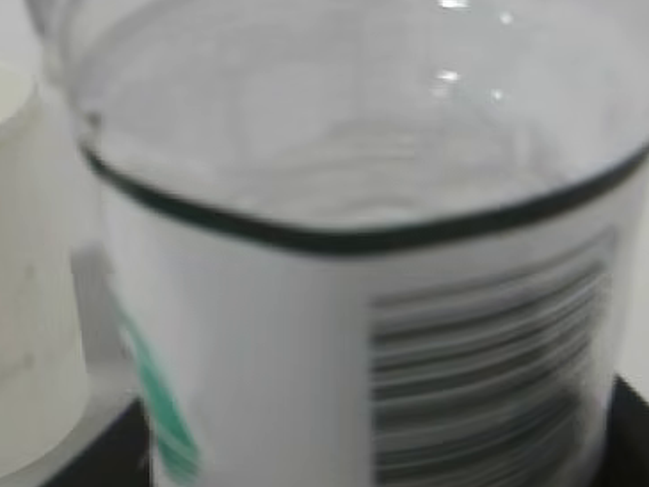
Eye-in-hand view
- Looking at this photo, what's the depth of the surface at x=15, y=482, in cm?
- 28.3 cm
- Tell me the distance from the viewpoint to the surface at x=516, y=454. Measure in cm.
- 7.3 cm
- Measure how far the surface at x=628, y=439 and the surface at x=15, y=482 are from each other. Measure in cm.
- 23.9 cm
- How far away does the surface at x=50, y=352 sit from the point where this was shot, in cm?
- 28.0 cm
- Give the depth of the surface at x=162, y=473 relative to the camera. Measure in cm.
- 7.9 cm
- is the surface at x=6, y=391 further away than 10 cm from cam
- yes
